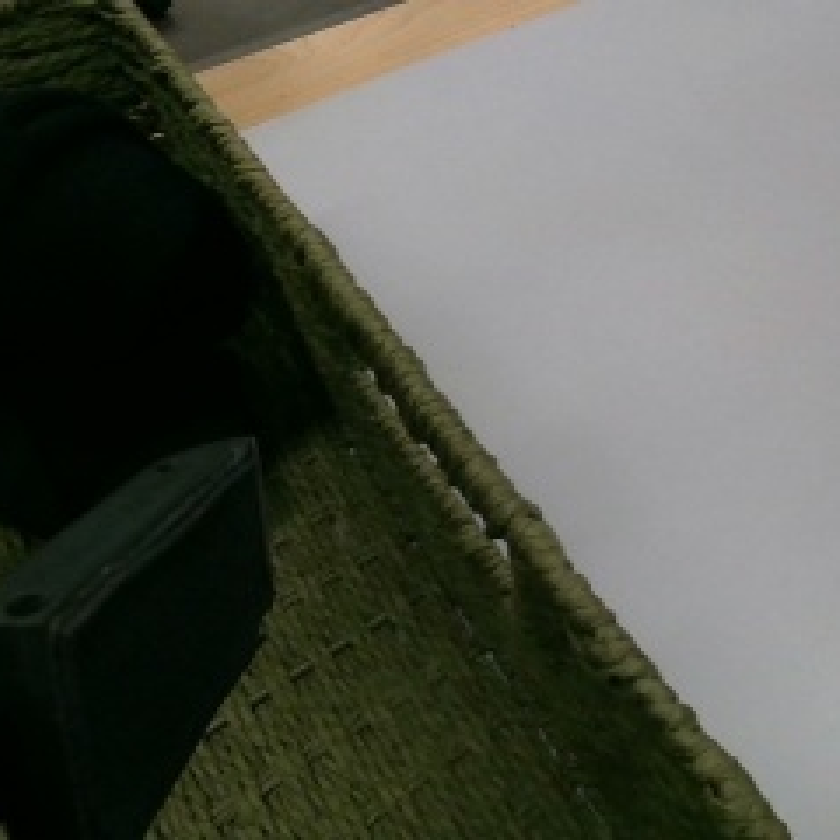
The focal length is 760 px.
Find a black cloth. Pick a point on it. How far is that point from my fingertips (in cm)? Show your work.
Where the fingertips would meet: at (600, 470), depth ≈ 11.4 cm
Black cloth: at (22, 260), depth ≈ 18.5 cm
Ahead = object depth − fingertip depth = 18.5 − 11.4 = 7.1 cm
Right of the fingertips ≈ -13.5 cm
Down from the fingertips ≈ -4.7 cm
Straight-line distance = √(ahead² + right² + down²) = √(7.1² + (-13.5)² + (-4.7)²) = 16.0 cm
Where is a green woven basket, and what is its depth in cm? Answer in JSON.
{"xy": [449, 708], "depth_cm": 22.5}
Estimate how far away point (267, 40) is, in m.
1.518
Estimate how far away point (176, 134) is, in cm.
24.1
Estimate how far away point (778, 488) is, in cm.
27.6
